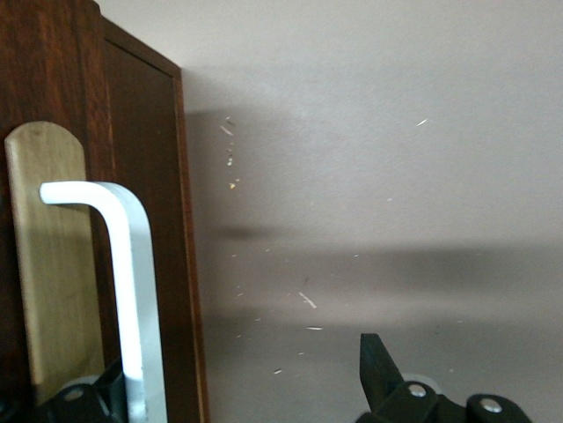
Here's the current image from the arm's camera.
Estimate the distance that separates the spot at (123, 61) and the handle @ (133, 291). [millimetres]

156

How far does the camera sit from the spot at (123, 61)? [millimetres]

201

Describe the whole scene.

A dark brown wooden panel or door stands on the left, with a light wooden plate and a bent white bar handle on it. Behind it is a plain greyish wall or surface marked with small pale flecks and chips. Black gripper parts with metal screws show along the bottom edge.

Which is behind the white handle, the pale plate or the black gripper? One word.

Plate

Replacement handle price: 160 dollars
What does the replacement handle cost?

160 dollars

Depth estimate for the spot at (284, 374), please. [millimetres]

268

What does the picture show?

It shows a white bar handle on a dark wooden panel, beside a scuffed grey surface, with black gripper parts at the bottom.

